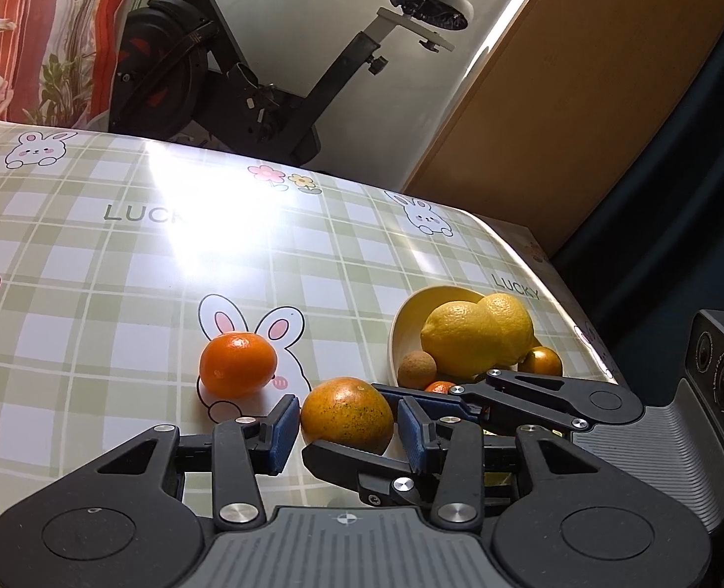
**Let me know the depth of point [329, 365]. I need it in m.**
0.241 m or so.

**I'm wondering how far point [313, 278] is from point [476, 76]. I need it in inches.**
approx 18.4 in

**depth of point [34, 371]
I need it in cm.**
Point [34, 371] sits about 14.0 cm away.

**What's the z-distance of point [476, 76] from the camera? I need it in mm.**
Maybe 511 mm.

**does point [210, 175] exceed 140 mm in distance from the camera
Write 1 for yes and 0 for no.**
1

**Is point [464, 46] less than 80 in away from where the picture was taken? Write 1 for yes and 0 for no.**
1

